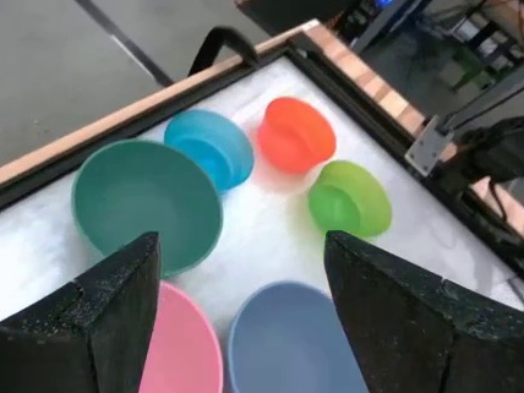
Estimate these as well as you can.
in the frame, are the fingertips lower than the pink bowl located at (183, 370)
No.
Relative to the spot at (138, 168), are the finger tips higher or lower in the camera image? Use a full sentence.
The finger tips are lower in the camera image.
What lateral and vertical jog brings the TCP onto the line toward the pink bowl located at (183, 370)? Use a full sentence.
Relative to where the gripper currently aims, the pink bowl located at (183, 370) lies 0.032 metres left and 0.224 metres down.
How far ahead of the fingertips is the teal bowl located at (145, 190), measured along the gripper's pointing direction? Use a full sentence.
The forward distance from the fingertips along the gripper's pointing direction to the teal bowl located at (145, 190) is 0.321 metres.
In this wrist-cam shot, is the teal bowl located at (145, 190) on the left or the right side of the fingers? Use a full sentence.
The teal bowl located at (145, 190) lies to the gripper's left.
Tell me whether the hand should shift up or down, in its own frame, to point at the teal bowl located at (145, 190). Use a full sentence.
In gripper coordinates, pointing straight at the teal bowl located at (145, 190) requires the gripper to move down.
